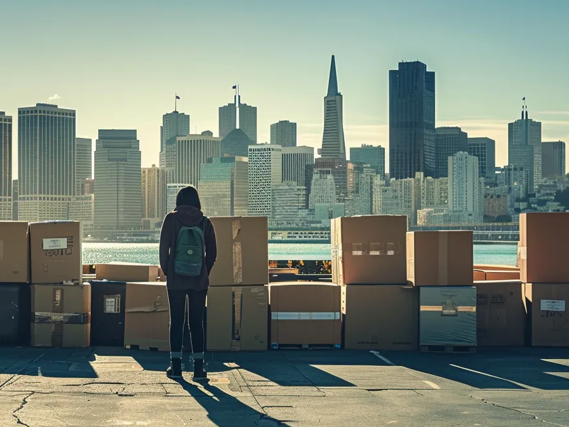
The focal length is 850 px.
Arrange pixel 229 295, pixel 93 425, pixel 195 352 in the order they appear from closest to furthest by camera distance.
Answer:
pixel 93 425, pixel 195 352, pixel 229 295

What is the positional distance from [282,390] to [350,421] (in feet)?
3.94

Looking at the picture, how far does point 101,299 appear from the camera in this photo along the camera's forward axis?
913 centimetres

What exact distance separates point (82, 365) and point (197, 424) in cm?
269

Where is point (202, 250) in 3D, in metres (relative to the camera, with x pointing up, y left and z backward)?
(-0.30, 0.69, -7.09)

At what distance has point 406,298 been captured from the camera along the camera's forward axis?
30.1 feet

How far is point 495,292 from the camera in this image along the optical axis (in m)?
9.74

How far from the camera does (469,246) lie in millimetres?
9085

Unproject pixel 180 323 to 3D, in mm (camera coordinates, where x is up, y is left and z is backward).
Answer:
(-917, 873, -7092)

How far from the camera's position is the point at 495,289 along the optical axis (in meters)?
9.77

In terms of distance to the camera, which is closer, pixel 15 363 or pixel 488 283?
pixel 15 363

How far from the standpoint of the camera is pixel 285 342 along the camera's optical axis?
356 inches

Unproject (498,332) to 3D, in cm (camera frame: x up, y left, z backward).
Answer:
(-131, -233, -969)

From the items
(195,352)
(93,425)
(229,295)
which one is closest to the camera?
(93,425)

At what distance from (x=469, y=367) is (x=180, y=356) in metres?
2.76

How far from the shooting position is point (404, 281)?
30.4ft

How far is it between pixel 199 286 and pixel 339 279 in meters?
2.71

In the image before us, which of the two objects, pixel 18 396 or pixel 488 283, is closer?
pixel 18 396

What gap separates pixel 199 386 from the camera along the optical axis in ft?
21.7

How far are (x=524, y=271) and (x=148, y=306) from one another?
168 inches

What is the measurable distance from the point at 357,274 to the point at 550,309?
2238mm

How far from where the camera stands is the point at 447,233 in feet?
30.0

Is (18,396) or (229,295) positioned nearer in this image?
(18,396)
